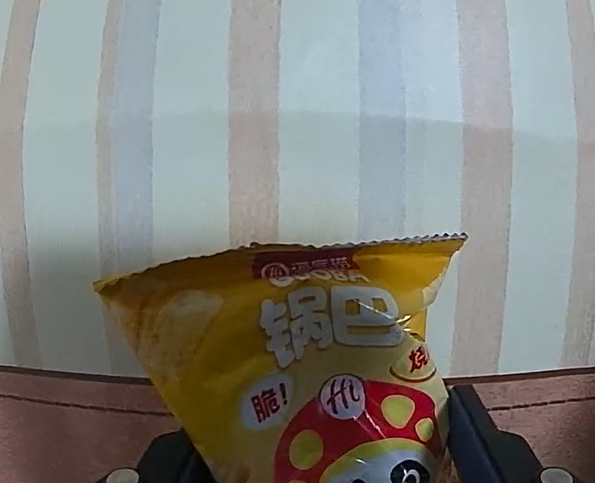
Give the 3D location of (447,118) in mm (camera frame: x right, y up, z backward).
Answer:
(41, 35, -116)

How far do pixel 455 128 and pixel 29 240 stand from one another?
133 mm

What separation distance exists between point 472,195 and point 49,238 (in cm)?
12.6

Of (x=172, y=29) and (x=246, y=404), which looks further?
(x=172, y=29)

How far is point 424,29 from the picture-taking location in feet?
0.37

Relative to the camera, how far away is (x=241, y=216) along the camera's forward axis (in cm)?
12.1

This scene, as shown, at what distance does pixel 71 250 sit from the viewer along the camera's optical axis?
123 mm

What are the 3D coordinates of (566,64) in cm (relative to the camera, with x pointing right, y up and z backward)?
(8.1, 5.7, -11.2)

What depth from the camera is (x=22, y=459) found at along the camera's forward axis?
0.421ft

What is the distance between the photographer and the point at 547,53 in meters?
0.11

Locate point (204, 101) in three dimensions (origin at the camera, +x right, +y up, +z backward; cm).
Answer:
(-2.6, 3.8, -11.7)

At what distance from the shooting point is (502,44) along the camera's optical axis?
11.2 cm

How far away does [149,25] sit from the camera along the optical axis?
113mm

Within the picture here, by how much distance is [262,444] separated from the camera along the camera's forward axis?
3.41 inches

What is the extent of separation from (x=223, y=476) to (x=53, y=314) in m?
0.08

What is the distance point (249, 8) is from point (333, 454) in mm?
116

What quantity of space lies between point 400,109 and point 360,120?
0.037 feet

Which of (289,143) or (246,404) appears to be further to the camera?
(289,143)

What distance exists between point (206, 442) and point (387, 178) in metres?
0.08

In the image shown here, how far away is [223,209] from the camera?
0.12 meters

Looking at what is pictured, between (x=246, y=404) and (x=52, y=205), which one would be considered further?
(x=52, y=205)
